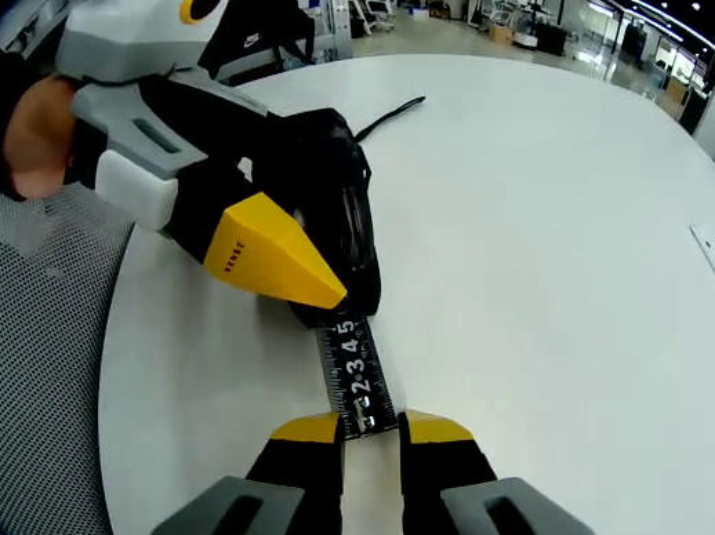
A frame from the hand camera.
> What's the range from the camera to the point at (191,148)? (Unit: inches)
I'd estimate 3.6in.
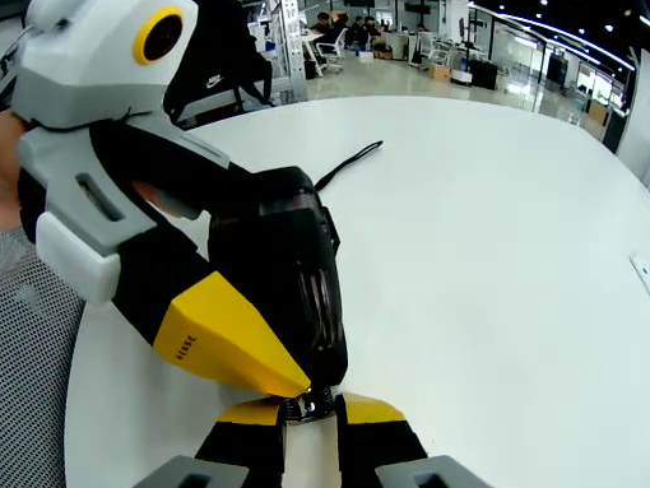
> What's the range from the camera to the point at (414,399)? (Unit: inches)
I'd estimate 4.5in.
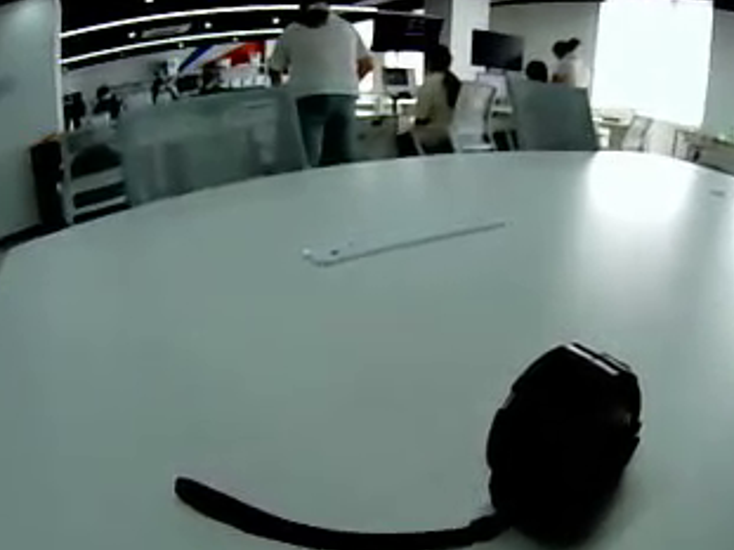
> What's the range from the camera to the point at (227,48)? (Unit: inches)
I'd estimate 239.3in.
